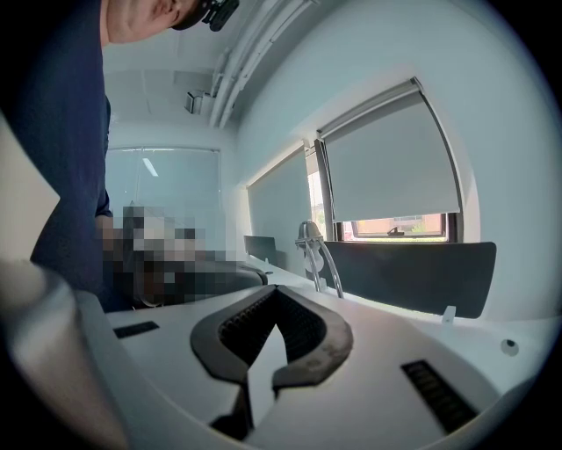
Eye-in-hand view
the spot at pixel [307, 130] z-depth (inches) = 33.6
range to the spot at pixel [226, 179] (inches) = 73.2
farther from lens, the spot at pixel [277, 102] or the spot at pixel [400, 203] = spot at pixel [277, 102]
